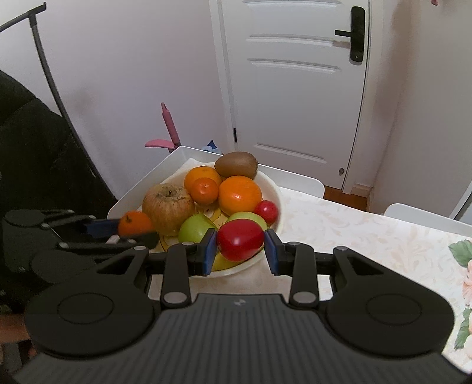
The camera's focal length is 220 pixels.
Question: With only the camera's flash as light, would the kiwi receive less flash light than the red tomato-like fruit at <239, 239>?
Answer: Yes.

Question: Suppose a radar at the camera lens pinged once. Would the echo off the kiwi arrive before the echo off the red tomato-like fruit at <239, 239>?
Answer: No.

